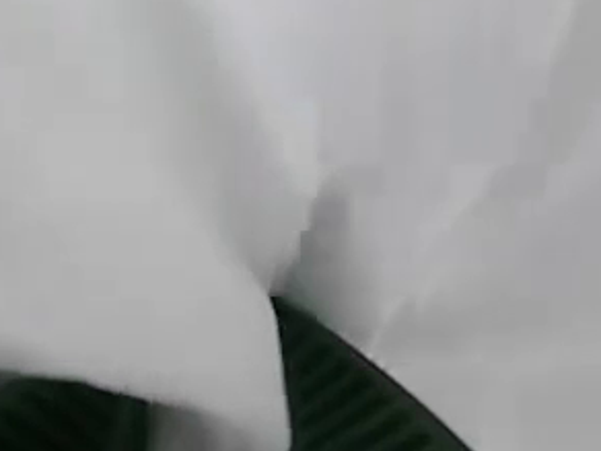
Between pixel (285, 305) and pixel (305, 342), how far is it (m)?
0.011 m
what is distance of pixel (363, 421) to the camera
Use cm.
10.7 cm
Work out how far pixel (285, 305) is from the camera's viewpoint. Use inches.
5.2 in
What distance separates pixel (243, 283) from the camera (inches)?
5.3 in
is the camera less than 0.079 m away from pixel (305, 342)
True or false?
False
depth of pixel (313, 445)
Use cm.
10.4 cm
